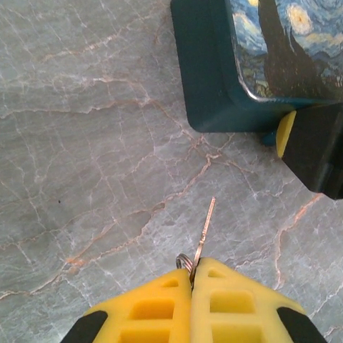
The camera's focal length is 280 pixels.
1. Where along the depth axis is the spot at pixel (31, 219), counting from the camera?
About 17.3 centimetres from the camera.
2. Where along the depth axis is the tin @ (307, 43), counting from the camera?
About 18.5 centimetres from the camera.
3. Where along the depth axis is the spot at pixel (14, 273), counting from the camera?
About 16.5 centimetres from the camera.
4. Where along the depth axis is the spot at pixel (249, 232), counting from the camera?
About 23.1 centimetres from the camera.
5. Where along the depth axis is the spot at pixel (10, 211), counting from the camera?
About 16.9 centimetres from the camera.
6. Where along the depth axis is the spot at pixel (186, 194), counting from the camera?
About 21.4 centimetres from the camera.
